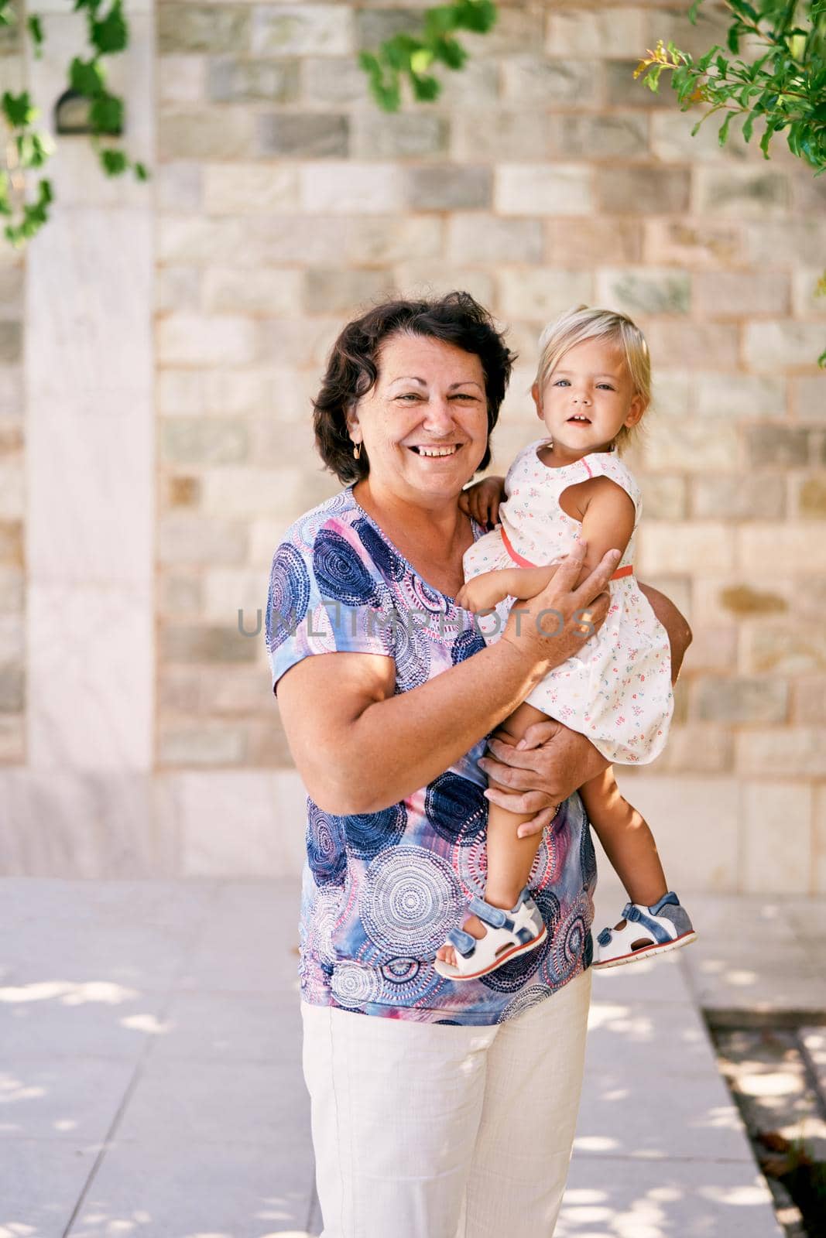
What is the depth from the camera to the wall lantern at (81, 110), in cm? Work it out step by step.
Edge pixels: (53, 114), (124, 115)
True span across the line of sight ≈ 28.4 cm
Span in pixels = √((124 - 53)² + (115 - 114)²) = 71 px
Focal length ≈ 1240 px
Distance from the camera = focal length · true span / span in pixels = 1240 · 28.4 / 71 = 496.0 cm
